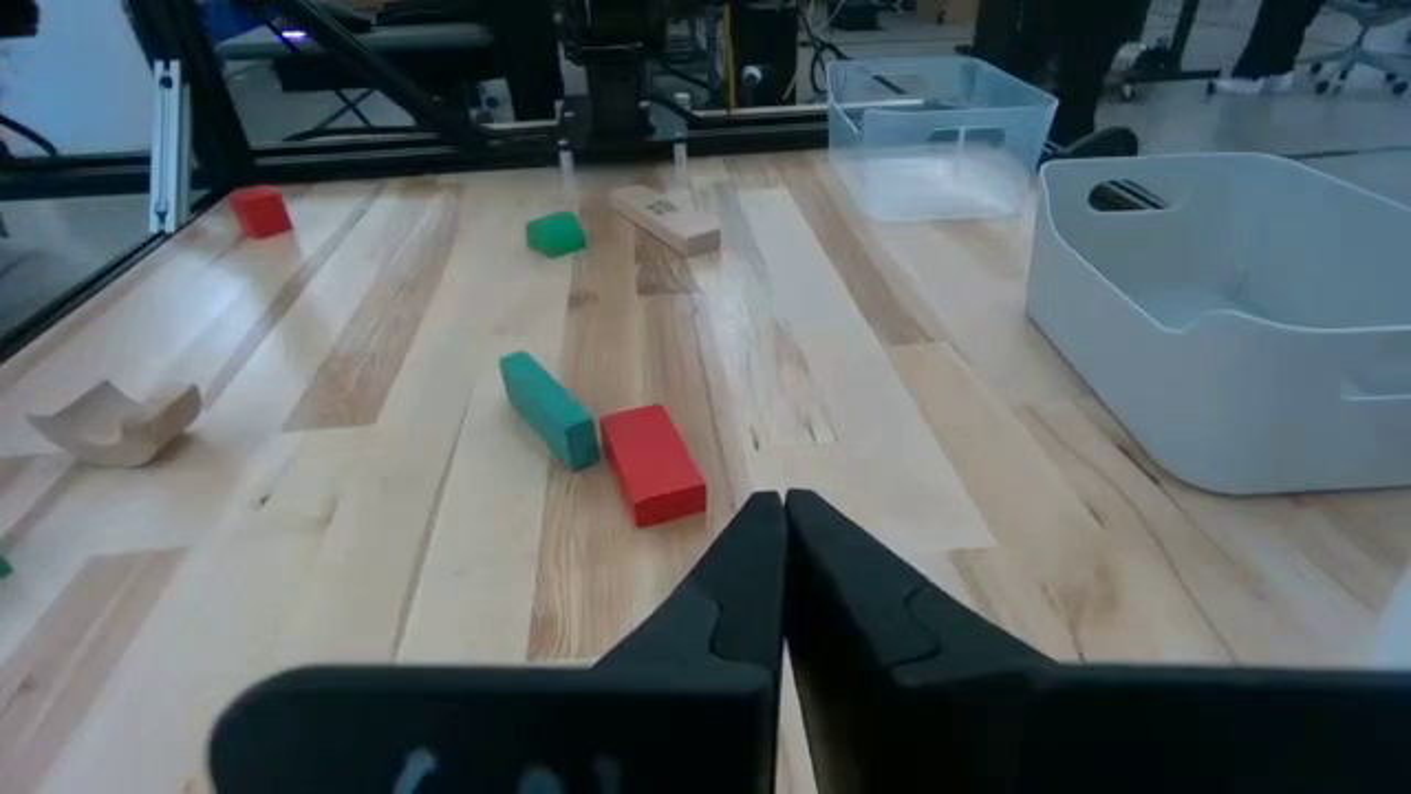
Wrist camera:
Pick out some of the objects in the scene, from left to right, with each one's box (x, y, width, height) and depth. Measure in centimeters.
1. curved wooden block: [29, 382, 174, 86]; 31.7 cm
2. red cube: [229, 185, 62, 53]; 54.5 cm
3. green block: [500, 351, 100, 119]; 30.7 cm
4. green block: [527, 212, 59, 46]; 50.9 cm
5. red rectangular block: [602, 406, 106, 121]; 28.9 cm
6. natural wooden block: [611, 185, 110, 71]; 51.1 cm
7. clear plastic bin: [827, 55, 229, 166]; 50.2 cm
8. white plastic basket: [1027, 154, 384, 340]; 37.0 cm

